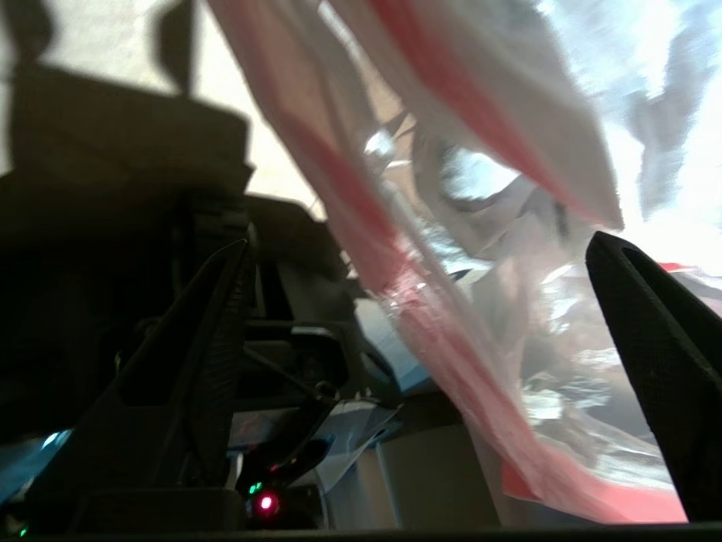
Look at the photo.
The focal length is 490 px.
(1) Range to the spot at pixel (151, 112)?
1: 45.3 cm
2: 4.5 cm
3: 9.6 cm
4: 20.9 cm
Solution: 1
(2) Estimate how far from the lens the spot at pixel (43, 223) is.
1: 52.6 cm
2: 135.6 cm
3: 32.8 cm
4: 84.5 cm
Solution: 1
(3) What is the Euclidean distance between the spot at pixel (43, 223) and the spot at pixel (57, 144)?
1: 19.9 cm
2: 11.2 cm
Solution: 2
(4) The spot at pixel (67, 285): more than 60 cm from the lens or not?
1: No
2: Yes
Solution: 1
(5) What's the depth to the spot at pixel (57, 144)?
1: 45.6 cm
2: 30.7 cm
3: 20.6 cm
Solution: 1
